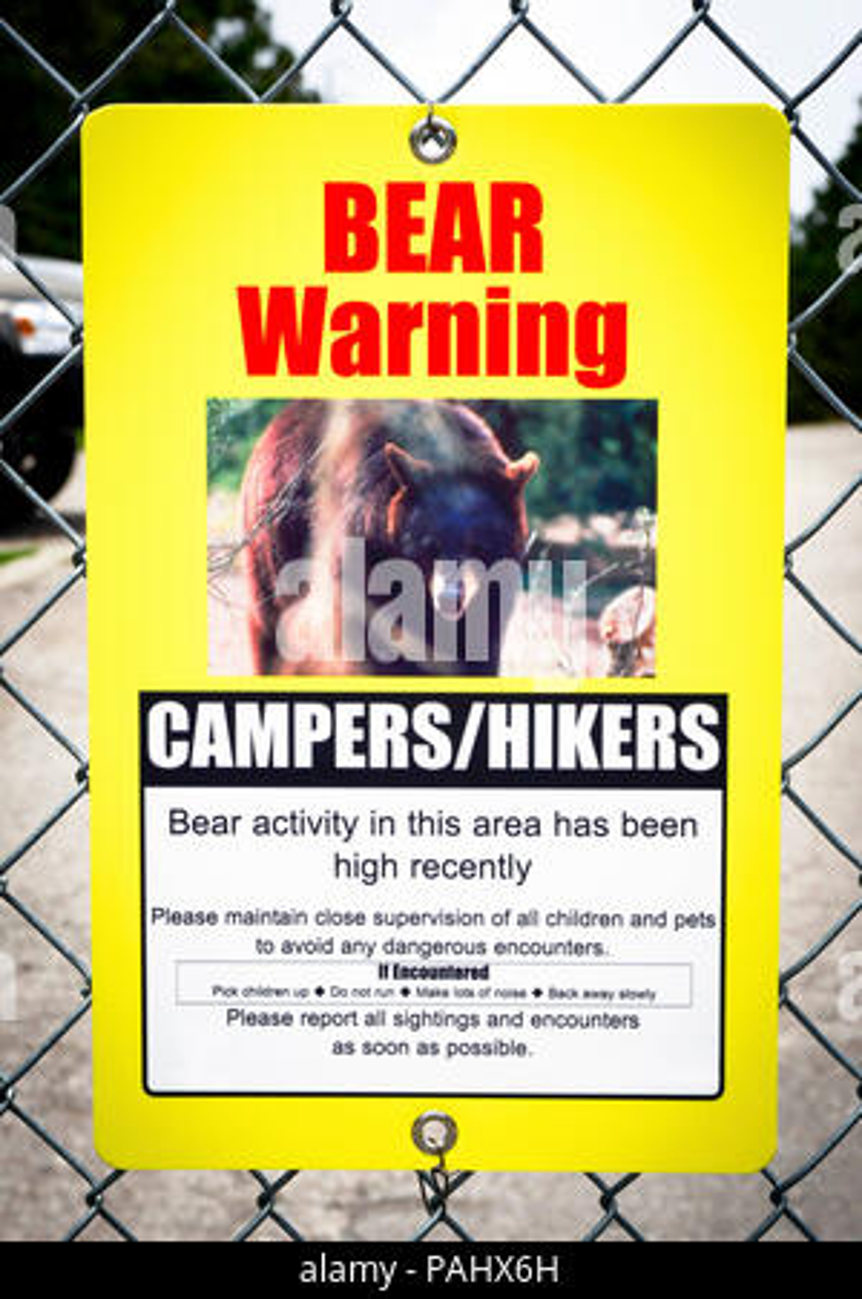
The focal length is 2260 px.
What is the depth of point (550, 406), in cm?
96.0
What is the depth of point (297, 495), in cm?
97.1
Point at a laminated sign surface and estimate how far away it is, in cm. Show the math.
Location: (438, 633)
Edges: (420, 116), (455, 1159)
Size in pixels = sqrt((455 - 420)^2 + (1159 - 116)^2) = 1044 px
Actual size ≈ 45.0 cm
Distance = focal length * actual size / size in pixels = 2260 * 45.0 / 1044 = 97.4 cm
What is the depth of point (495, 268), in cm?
95.3
